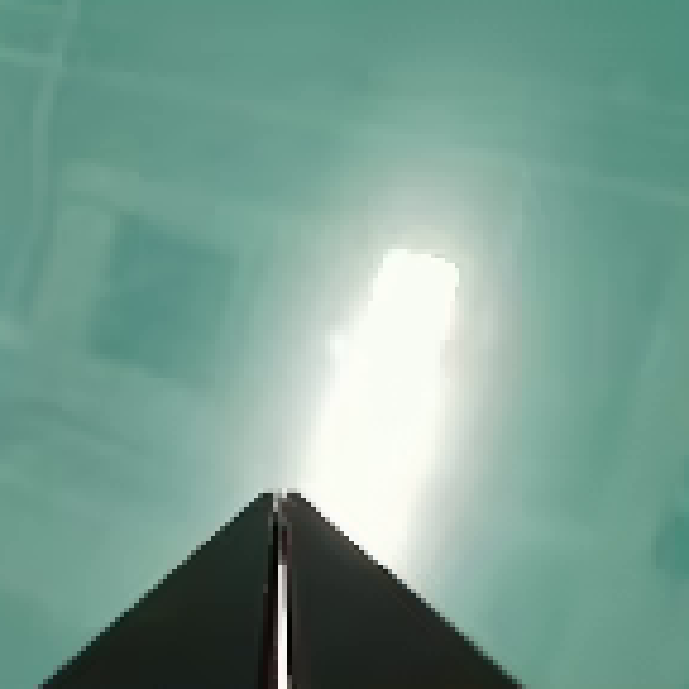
Judging by eye, the surface at (x=232, y=614) is 122 millimetres from the camera.
Of the surface at (x=141, y=662) and the surface at (x=251, y=533), the camera is farther from the surface at (x=251, y=533).
The z-distance from the camera to the surface at (x=413, y=614) is 127 millimetres.
